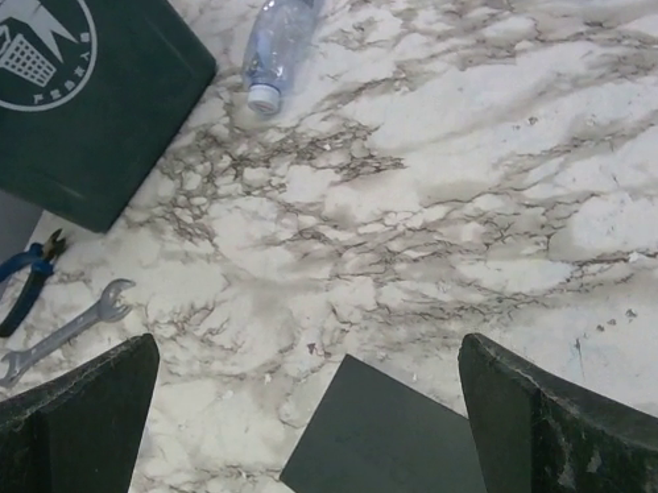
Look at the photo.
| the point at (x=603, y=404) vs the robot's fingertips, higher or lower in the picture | lower |
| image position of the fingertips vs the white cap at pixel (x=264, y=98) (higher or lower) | lower |
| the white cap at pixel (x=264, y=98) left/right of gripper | left |
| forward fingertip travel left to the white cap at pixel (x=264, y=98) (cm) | 40 |
